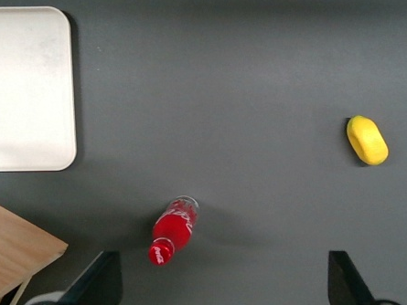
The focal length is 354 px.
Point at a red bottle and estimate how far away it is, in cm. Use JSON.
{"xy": [173, 231], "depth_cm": 46.5}
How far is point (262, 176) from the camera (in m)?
0.605
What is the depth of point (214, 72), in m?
0.590
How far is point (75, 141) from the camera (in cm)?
59.3
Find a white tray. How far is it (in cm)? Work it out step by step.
Position in the image: (1, 86)
Opposite edges: (9, 8), (11, 171)
Apparent span = sqrt((11 - 9)^2 + (171 - 8)^2) = 163 px
Actual span: about 27.2 cm
Depth = focal length * actual span / apparent span = 354 * 27.2 / 163 = 59.1 cm
